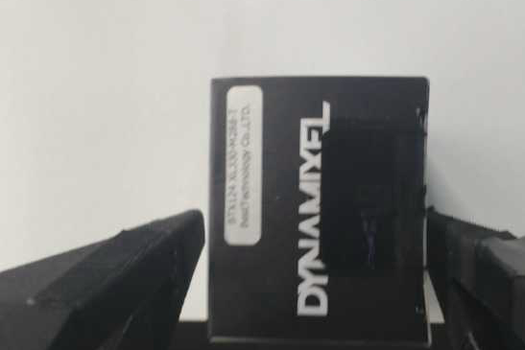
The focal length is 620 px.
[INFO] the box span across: 4.8 cm
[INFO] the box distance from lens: 13.0 cm
